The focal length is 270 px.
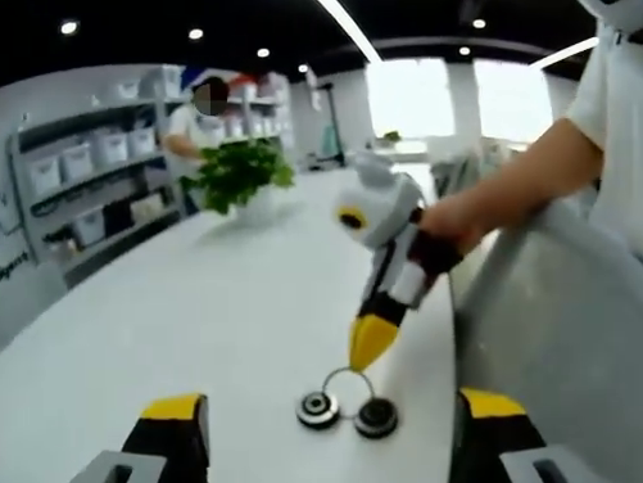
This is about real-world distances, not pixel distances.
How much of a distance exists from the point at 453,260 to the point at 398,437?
0.609 feet

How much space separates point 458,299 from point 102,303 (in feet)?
2.740

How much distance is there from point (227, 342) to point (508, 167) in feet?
1.433

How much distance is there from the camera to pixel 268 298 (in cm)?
46.9

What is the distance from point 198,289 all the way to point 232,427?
0.367m

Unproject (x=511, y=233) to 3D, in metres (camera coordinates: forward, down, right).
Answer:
(0.281, -0.016, 0.236)

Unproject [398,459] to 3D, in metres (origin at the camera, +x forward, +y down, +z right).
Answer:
(0.176, 0.189, 0.068)

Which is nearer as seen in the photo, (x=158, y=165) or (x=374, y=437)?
(x=374, y=437)

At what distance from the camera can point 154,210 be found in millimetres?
2262

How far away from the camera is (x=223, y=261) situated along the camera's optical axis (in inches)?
26.11

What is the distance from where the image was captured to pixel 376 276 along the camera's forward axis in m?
0.262

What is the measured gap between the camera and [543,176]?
0.215 m

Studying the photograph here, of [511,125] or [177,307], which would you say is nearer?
[177,307]

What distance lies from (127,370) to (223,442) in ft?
0.773

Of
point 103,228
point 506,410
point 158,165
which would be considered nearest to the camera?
point 506,410

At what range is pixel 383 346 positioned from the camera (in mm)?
200

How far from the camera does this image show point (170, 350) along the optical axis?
14.26 inches

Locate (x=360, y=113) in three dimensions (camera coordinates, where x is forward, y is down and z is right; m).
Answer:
(4.693, -2.406, 0.703)

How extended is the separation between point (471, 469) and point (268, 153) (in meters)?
0.898

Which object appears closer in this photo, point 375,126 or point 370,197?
point 370,197

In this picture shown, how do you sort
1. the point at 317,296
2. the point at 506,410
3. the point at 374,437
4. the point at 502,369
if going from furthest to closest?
the point at 317,296
the point at 502,369
the point at 374,437
the point at 506,410

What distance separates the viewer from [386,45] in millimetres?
3834

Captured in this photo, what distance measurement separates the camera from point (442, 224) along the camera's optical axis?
247mm
